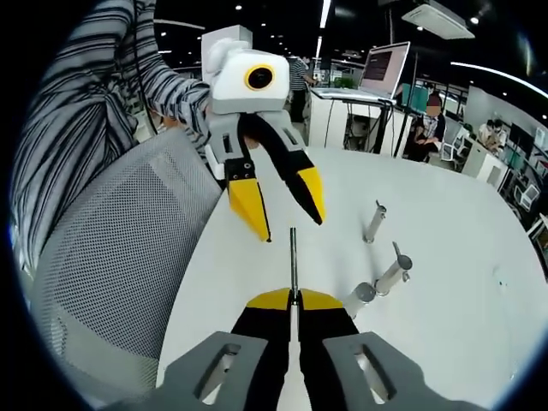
Input: Does pixel [224, 80] lie beyond 6.2 cm of the camera? Answer yes or no.
Output: Yes
Input: How far into the scene is pixel [213, 71], counting from the camera, in cm? A rough figure will do. Number only.
Output: 13
Input: Roughly how far is pixel [343, 195] from pixel [275, 84] in the actual scene, in cm? A rough figure will do. Number only.
Output: 25
Input: Depth of pixel [275, 84] from the viewer, in cm? A rough figure will do. Number only.
Output: 14
Input: Find the distance between pixel [338, 57] and the camera. Report lengths in cm. A rough figure will do. Number only.
Output: 316
Input: So which is further, pixel [343, 195] or pixel [221, 265]?
Output: pixel [343, 195]
Input: How far off is pixel [163, 234] from whoever took this picture, in cm? A rough figure will do. Number only.
Output: 22
Input: what is distance between pixel [213, 71] and pixel [163, 234]
Report lengths in cm. A rough figure will do. Number only.
Output: 22
